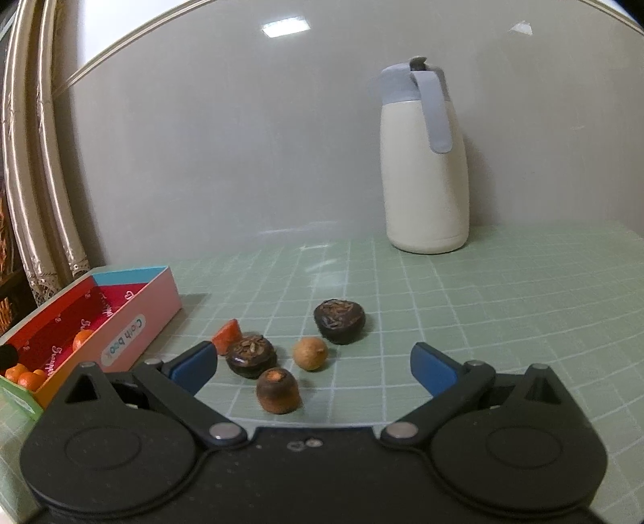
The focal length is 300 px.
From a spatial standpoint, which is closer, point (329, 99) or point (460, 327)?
point (460, 327)

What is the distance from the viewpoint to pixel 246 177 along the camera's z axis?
538mm

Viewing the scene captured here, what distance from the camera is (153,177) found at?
57.1 cm

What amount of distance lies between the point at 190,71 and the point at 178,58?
50mm

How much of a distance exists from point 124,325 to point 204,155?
40.0 centimetres

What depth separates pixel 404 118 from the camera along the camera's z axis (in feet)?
1.102

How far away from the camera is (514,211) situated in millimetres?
464

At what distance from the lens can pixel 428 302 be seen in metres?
0.295

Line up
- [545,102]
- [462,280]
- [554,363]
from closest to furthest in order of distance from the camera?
1. [554,363]
2. [462,280]
3. [545,102]

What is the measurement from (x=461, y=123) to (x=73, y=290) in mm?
676

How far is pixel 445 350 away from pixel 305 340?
0.115 metres

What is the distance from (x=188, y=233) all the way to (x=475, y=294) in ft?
1.846

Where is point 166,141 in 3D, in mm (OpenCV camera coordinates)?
(-311, -279, 533)

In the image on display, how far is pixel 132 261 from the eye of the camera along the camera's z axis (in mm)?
675

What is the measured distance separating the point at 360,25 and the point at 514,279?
472mm

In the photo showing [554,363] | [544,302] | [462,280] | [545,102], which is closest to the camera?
[554,363]

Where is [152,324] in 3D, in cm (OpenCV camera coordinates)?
(-18.3, 5.7, 30.2)

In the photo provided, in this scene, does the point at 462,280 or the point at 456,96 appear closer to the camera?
the point at 462,280

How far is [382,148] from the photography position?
0.388 meters

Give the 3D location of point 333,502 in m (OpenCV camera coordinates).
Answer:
(0.003, 0.038, 0.039)

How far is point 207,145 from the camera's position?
0.525 meters

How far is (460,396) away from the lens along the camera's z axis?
0.226 feet

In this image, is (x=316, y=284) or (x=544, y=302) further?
(x=316, y=284)
